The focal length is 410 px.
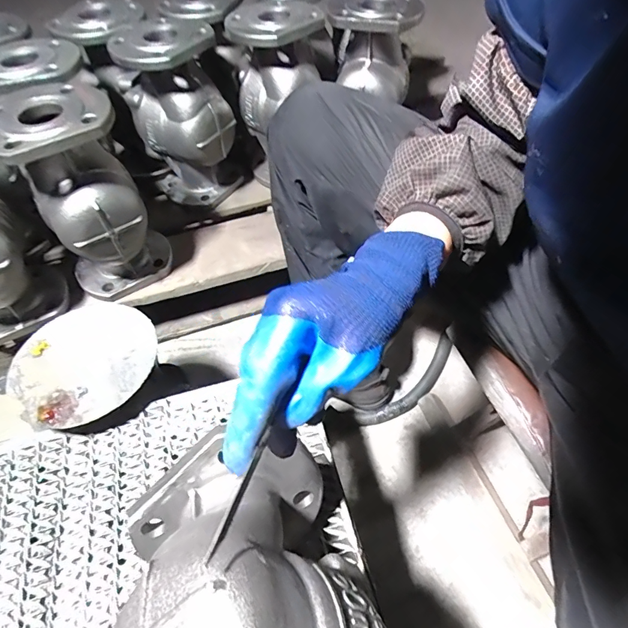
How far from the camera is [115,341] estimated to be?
498mm

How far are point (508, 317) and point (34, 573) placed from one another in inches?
20.37

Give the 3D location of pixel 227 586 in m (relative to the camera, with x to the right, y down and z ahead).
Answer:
(-0.043, 0.136, 0.205)

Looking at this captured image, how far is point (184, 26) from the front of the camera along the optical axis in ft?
2.088

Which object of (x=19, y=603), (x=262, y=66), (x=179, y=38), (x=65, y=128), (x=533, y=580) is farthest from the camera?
(x=262, y=66)

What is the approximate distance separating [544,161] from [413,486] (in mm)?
516

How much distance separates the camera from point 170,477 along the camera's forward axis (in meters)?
0.328

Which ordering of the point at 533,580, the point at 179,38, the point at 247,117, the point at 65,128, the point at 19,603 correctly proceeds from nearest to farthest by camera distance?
1. the point at 19,603
2. the point at 65,128
3. the point at 533,580
4. the point at 179,38
5. the point at 247,117

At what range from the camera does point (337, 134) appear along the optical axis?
0.427 m

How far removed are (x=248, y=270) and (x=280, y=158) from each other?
0.317 metres

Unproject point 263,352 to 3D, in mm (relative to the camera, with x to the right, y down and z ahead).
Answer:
(-29, 22, 240)

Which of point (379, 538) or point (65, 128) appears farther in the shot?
point (379, 538)

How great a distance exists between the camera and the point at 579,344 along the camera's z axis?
304mm

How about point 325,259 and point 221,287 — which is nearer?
point 325,259

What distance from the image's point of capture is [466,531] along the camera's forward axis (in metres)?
0.571

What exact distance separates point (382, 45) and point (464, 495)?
74.5 cm

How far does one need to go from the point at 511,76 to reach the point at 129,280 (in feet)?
2.005

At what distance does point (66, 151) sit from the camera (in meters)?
0.489

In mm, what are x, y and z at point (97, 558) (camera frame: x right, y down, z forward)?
(-211, 238, 401)

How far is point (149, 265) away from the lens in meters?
0.712

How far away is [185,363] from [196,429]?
1.026 feet

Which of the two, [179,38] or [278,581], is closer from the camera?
[278,581]

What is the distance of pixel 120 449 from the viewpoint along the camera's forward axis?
46.5 centimetres
